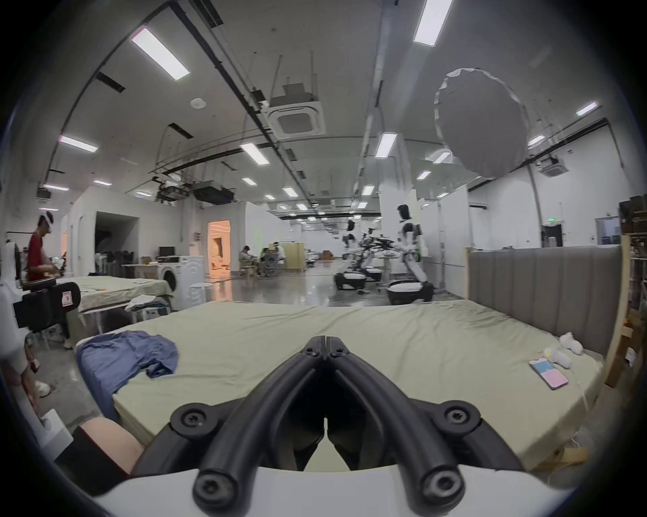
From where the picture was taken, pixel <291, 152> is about twenty-five feet away.
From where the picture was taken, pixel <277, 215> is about twenty-nine feet away.
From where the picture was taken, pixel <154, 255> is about seventeen feet away.
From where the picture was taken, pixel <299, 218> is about twenty-eight feet away.
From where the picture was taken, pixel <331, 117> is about seventeen feet away.
